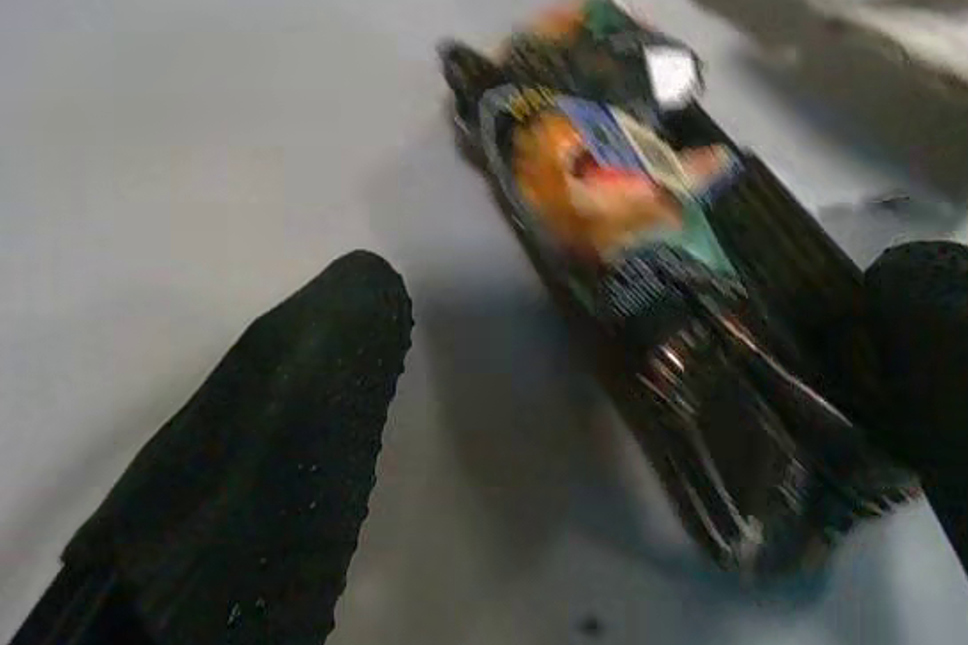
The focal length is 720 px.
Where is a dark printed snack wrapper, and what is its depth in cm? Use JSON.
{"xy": [729, 302], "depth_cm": 10.4}
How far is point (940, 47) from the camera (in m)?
0.16
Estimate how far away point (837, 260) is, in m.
0.11
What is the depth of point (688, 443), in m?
0.10
